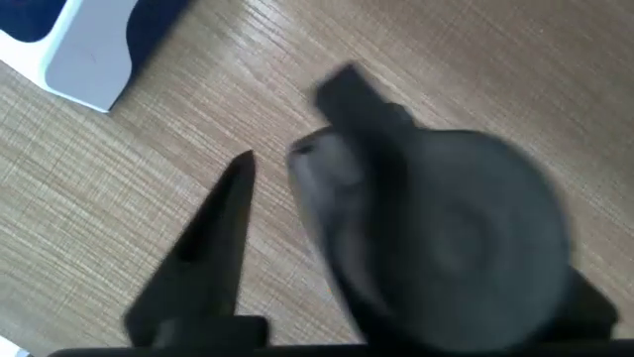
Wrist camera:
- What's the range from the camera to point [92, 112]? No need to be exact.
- 0.18 m.
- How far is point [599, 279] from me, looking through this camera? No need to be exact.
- 0.20 m.
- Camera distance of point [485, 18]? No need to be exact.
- 0.19 m.
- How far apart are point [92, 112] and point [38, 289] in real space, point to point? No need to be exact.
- 0.10 m.
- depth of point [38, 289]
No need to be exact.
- 0.18 m.
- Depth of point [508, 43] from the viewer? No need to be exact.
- 0.19 m.
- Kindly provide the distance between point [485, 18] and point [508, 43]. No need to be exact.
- 0.02 m.
